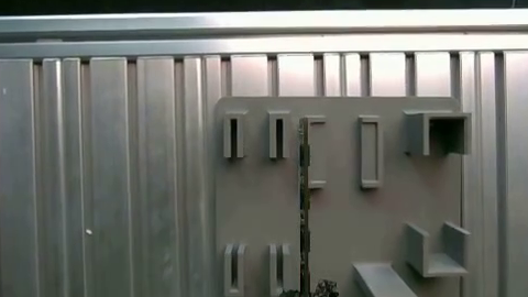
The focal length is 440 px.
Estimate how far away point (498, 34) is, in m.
0.377
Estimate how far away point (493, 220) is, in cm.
37.8
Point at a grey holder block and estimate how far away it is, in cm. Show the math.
Location: (440, 133)
Edge pixels: (406, 133), (470, 133)
Size in pixels = 470 − 406 = 64 px
Actual size ≈ 4.9 cm
Distance from the camera = focal length × actual size ÷ size in pixels = 440 × 4.9 ÷ 64 = 33.7 cm
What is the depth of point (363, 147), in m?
0.357
